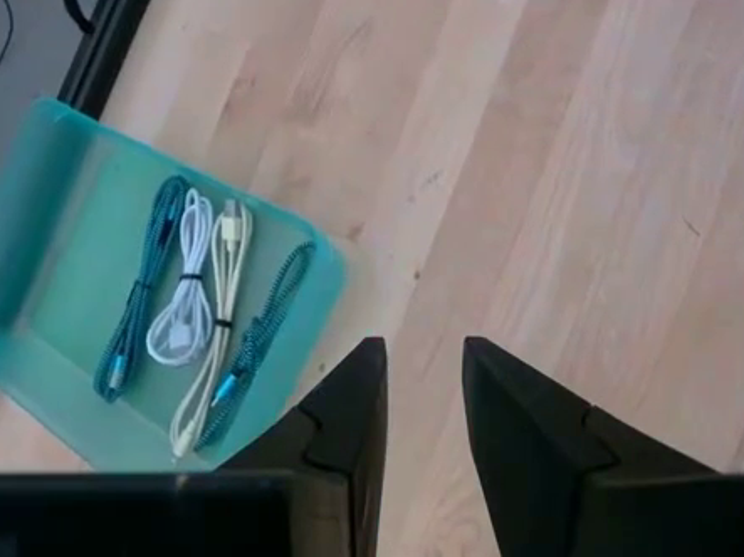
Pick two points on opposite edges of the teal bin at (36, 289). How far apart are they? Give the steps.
True size ≈ 20.7 cm
Opposite edges: (67, 444), (198, 171)
Size in the image = √((198 - 67)² + (444 - 171)²) = 303 px
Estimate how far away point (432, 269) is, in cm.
33.9
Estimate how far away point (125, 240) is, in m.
0.420
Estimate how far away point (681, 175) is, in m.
0.301
